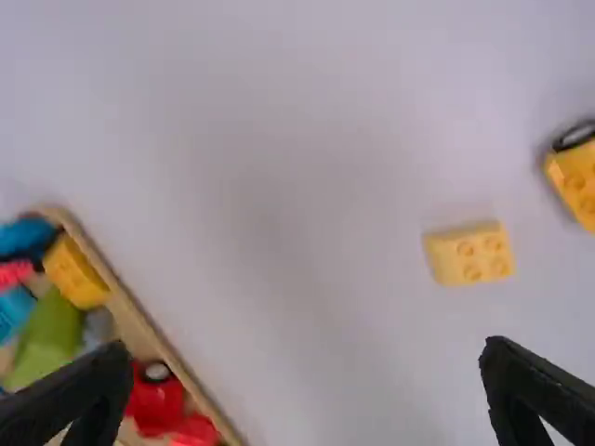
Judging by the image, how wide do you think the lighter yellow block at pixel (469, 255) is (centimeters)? 4.8 cm
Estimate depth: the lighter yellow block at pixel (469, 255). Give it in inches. 8.9 in
